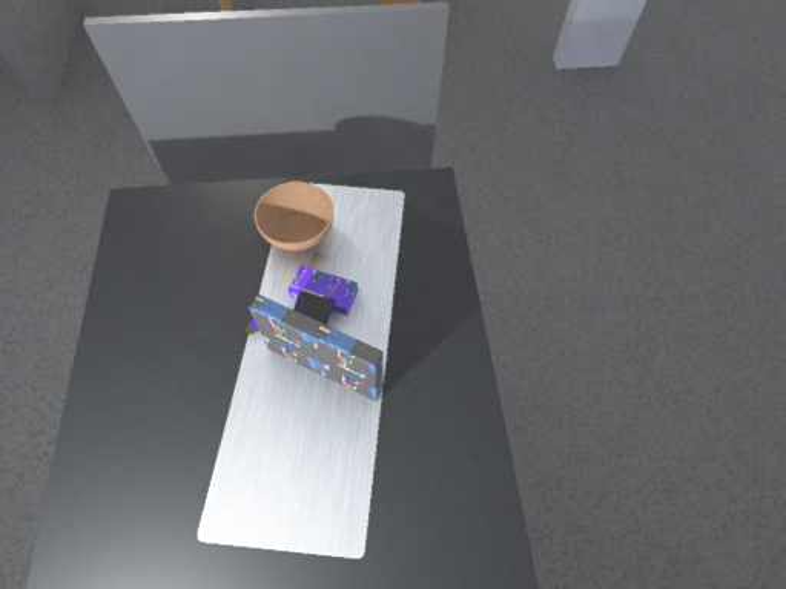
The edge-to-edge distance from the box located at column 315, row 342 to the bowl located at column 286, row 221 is 14 centimeters.
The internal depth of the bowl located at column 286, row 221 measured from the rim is 5 centimeters.
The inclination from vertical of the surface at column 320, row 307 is 69 deg.
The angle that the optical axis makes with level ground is 60 deg.
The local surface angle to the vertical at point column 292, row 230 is 90 deg.
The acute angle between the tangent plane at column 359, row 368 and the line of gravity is 0 deg.
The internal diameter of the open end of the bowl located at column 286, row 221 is 12 centimeters.
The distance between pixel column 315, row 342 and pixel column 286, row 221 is 32 centimeters.
